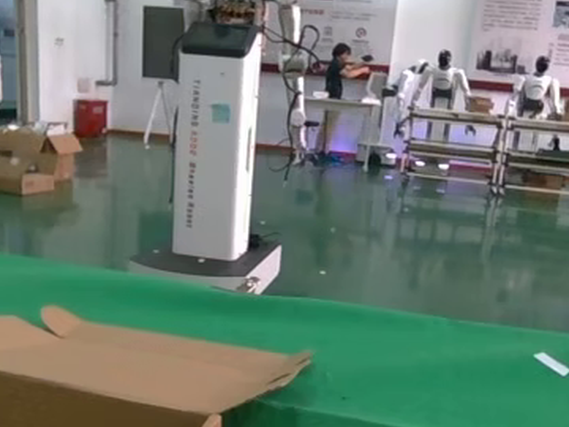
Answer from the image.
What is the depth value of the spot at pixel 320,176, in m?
5.996 m, roughly.
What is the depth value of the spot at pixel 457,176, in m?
6.238 m, roughly.
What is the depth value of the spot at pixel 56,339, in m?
0.660 m, roughly.
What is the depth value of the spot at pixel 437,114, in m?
6.064 m, roughly.
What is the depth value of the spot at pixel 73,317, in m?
0.714 m, roughly.
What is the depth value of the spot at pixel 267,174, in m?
5.875 m, roughly.
